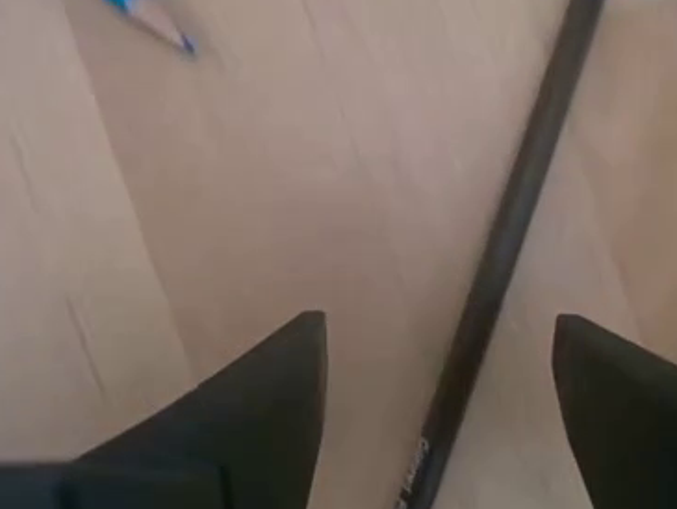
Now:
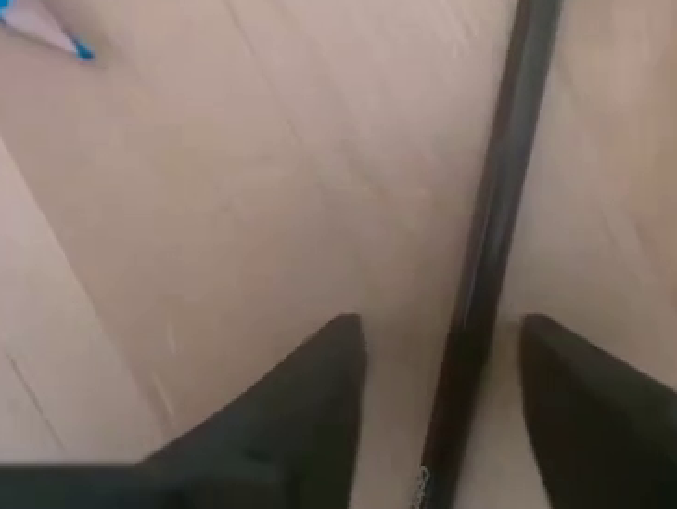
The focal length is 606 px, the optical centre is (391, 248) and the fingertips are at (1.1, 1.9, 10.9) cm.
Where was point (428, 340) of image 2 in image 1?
[437, 330]
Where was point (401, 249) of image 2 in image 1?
[428, 251]
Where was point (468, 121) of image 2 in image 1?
[495, 155]
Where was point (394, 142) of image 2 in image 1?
[433, 163]
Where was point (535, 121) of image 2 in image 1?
[548, 163]
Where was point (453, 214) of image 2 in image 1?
[475, 229]
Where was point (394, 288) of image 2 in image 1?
[418, 283]
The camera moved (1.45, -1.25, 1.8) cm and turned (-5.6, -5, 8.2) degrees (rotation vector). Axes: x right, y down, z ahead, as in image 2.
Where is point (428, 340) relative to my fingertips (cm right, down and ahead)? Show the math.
Same point in image 1: (437, 330)
Lens distortion: small
Corrected for the turn = (437, 330) rotated by (5.6, 5, -8.2) degrees = (497, 260)
Shift in y = 260 - 340 = -80 px
Pixels from centre = 260 - 248 = 12 px
Depth = (focal length * move down - pixels from centre * move ahead) / shift = (606 * (-1.25) - 12 * 1.8) / (-80) = (-757.5 - 21.6) / (-80) = -779.1 / (-80) = 9.7 cm
Right of the camera = (x - centre x) * depth / focal length = (428 - 391) * 9.7 / 606 = 0.6 cm
Down from the camera = (y - centre y) * depth / focal length = (340 - 248) * 9.7 / 606 = 1.5 cm
Offset = (right, down, depth) - fingertips = (0.6, 1.5, 9.7) - (1.1, 1.9, 10.9) = (-0.5, -0.4, -1.2) cm
If I closed now, would that point be between the fingertips? yes
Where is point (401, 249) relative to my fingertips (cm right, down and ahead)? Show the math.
Same point in image 1: (428, 251)
Lens distortion: small
Corrected for the turn = (428, 251) rotated by (5.6, 5, -8.2) degrees = (477, 182)
Shift in x = 477 - 401 = 76 px
Pixels from centre = 477 - 391 = 86 px
Depth = (focal length * move right - pixels from centre * move ahead) / shift = (606 * 1.45 - 86 * 1.8) / 76 = (878.7 - 154.8) / 76 = 723.9 / 76 = 9.5 cm
Right of the camera = (x - centre x) * depth / focal length = (401 - 391) * 9.5 / 606 = 0.2 cm
Down from the camera = (y - centre y) * depth / focal length = (249 - 248) * 9.5 / 606 = 0.0 cm
Offset = (right, down, depth) - fingertips = (0.2, 0.0, 9.5) - (1.1, 1.9, 10.9) = (-0.9, -1.9, -1.4) cm
If I closed now, would that point be between the fingertips? no
